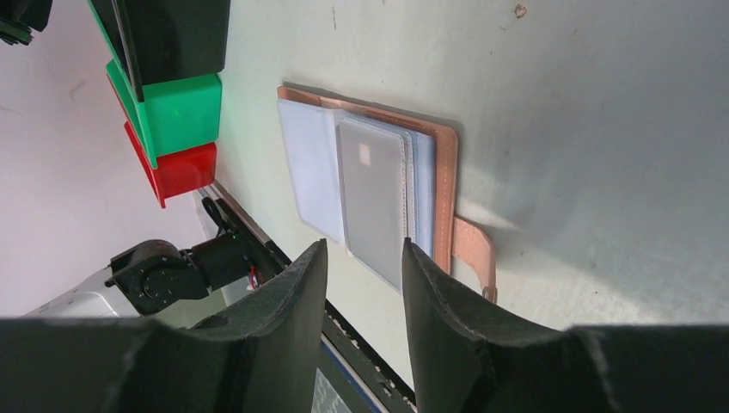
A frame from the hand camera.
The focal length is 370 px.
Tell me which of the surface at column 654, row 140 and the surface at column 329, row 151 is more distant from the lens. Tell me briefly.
That would be the surface at column 329, row 151.
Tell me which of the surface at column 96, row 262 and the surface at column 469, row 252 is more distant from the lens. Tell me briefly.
That would be the surface at column 96, row 262.
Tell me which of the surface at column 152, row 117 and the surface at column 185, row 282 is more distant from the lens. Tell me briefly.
That would be the surface at column 185, row 282.
